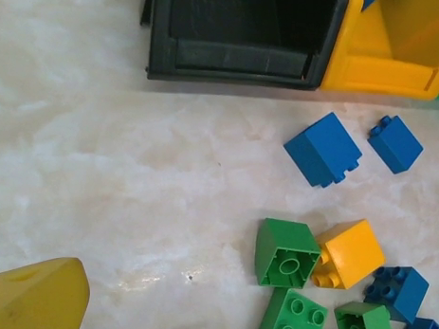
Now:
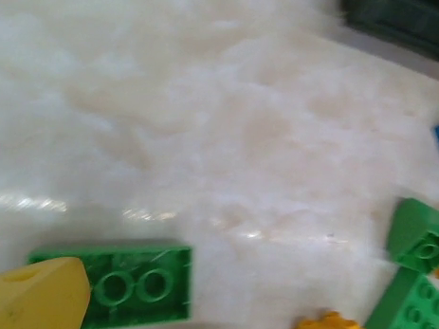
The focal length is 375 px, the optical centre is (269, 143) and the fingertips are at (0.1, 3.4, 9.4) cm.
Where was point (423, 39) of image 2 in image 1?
[235, 71]
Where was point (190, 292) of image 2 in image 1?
out of view
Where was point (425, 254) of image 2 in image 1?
[290, 269]
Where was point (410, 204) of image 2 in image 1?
[265, 225]
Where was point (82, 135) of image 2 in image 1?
out of view
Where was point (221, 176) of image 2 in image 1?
[55, 253]
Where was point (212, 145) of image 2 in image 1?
[39, 225]
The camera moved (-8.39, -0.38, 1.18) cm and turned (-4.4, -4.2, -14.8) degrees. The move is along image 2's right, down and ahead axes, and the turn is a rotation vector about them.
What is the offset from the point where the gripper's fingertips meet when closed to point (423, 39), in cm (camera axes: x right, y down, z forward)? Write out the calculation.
Same point in image 1: (235, 71)
Lens distortion: small
Corrected for the turn = (235, 71) rotated by (4.4, 4.2, 14.8) degrees = (285, 38)
Disparity in x = 285 - 423 = -138 px
Pixels from centre = 285 - 269 = 16 px
Depth = (focal length · move right - pixels from centre · move ahead) / disparity = (375 · (-8.39) - 16 · 1.18) / (-138) = (-3146.25 - 18.88) / (-138) = -3165.13 / (-138) = 22.9 cm
Right of the camera = (x - centre x) · depth / focal length = (423 - 269) · 22.9 / 375 = 9.4 cm
Down from the camera = (y - centre y) · depth / focal length = (39 - 143) · 22.9 / 375 = -6.4 cm
From the fingertips = (right, down, depth) - fingertips = (9.4, -6.4, 22.9) - (0.1, 3.4, 9.4) = (9.3, -9.8, 13.5) cm
If I closed now, would that point be between the fingertips? no
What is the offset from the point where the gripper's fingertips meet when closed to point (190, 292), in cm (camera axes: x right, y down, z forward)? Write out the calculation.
Same point in image 1: out of view, so can't triangulate
Estimated depth ≈ 16.2 cm
Right of the camera = (x - centre x) · depth / focal length = (190 - 269) · 16.2 / 375 = -3.4 cm
Down from the camera = (y - centre y) · depth / focal length = (292 - 143) · 16.2 / 375 = 6.4 cm
From the fingertips = (right, down, depth) - fingertips = (-3.4, 6.4, 16.2) - (0.1, 3.4, 9.4) = (-3.5, 3.0, 6.8) cm
If I closed now, would that point be between the fingertips? no
